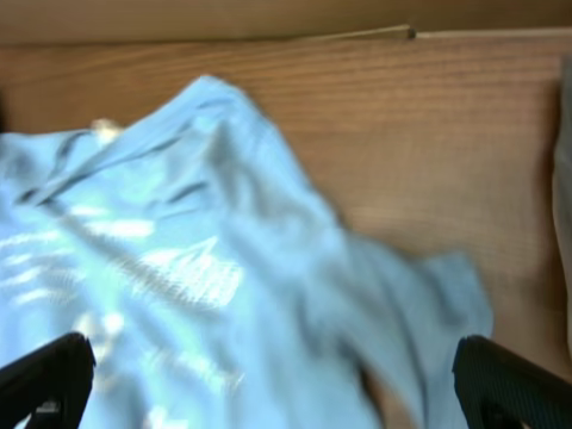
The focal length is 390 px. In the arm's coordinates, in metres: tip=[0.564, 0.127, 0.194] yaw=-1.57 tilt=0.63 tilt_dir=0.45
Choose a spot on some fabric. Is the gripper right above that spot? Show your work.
Fabric: at (150, 236)
Where the gripper would land: (355, 297)
Error right in the picture ~ -0.173 m
Error up in the picture ~ 0.046 m
Picture right, in the arm's axes = (cos(yaw), sin(yaw)) = (cos(-1.57), sin(-1.57)) = (0.001, -1.000)
Picture up, in the arm's axes = (-sin(yaw), cos(yaw)) = (1.000, 0.001)
Move = error right * picture right + error up * picture up = -0.173 * (0.001, -1.000) + 0.046 * (1.000, 0.001) = (0.046, 0.173) m
New position = tip + move = (0.564, 0.127) + (0.046, 0.173) = (0.610, 0.300) m
Distance to move = sqrt(0.046**2 + 0.173**2) = 0.179 m
Lined up (within 0.02 m)? 0.179 >= 0.02, so no
